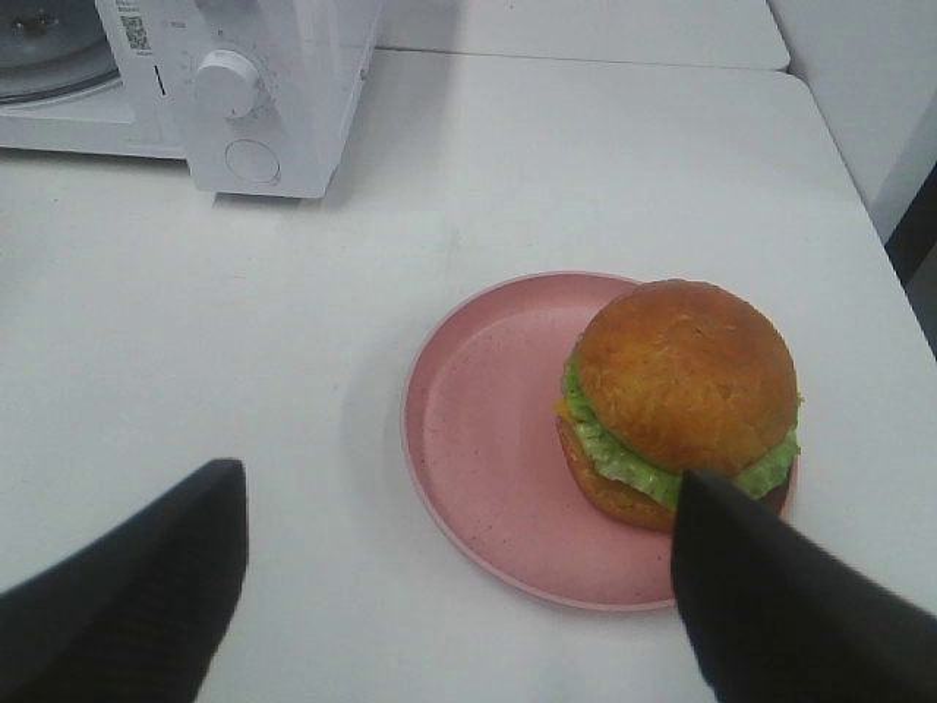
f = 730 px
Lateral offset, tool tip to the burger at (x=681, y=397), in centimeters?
Just about 9.6 centimeters right.
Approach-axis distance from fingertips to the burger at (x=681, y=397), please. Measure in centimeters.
Around 18.3 centimeters to go.
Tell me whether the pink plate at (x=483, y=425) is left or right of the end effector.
Right, as far as I can tell.
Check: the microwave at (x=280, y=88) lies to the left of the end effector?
yes
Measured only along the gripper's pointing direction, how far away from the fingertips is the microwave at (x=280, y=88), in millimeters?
Roughly 369 millimeters ahead of the tips.
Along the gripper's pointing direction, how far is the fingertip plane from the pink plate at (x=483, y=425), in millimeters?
259 millimeters along the approach axis.
